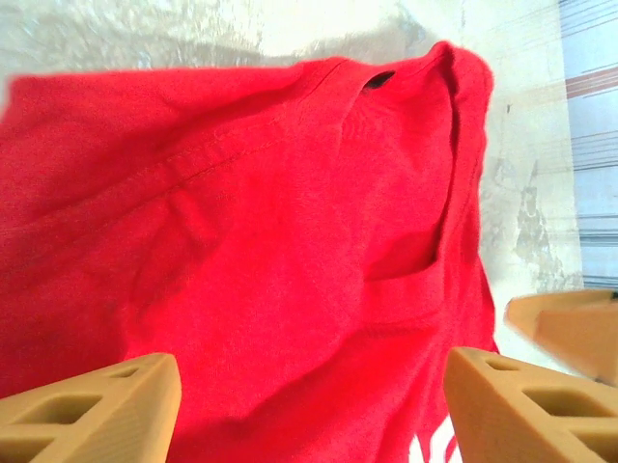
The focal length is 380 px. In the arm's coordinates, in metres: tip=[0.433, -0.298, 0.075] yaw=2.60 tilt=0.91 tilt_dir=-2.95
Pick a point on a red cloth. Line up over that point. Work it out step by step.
Red cloth: at (265, 226)
Where the gripper would land: (225, 342)
Offset right in the image ≈ 0.012 m
Offset up in the image ≈ 0.039 m
Image right, in the arm's axes = (cos(yaw), sin(yaw)) = (cos(2.60), sin(2.60)) = (-0.857, 0.516)
Image up, in the arm's axes = (-sin(yaw), cos(yaw)) = (-0.516, -0.857)
Move = offset right · image right + offset up · image up = 0.012 · (-0.857, 0.516) + 0.039 · (-0.516, -0.857) = (-0.030, -0.027) m
Goal = tip + move = (0.433, -0.298) + (-0.030, -0.027) = (0.403, -0.325) m
Length of the move = √((-0.030)² + (-0.027)²) = 0.040 m
Already lined up (within 0.02 m)? 0.040 ≥ 0.02, so no
